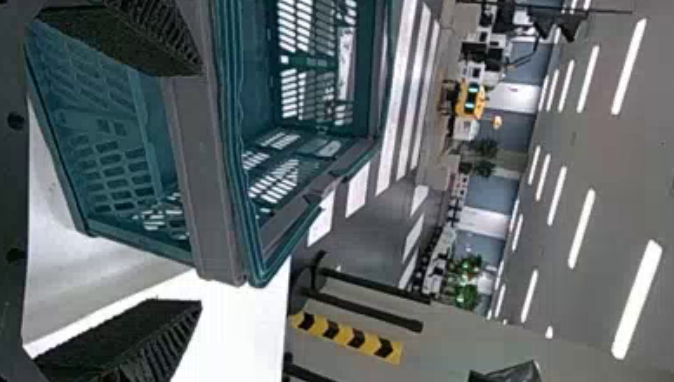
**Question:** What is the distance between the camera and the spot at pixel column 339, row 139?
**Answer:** 1.6 feet or so.

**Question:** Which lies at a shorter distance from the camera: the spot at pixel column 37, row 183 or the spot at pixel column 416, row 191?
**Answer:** The spot at pixel column 37, row 183 sits closer.

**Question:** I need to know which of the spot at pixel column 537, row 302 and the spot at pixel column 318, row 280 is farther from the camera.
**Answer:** The spot at pixel column 537, row 302 is farther.

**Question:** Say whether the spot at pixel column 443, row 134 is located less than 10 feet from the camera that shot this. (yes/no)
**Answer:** no

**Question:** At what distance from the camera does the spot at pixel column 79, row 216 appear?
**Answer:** Roughly 0.9 feet from the viewpoint.

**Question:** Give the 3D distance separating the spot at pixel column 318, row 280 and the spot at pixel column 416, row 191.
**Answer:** Roughly 14.0 feet in a straight line.

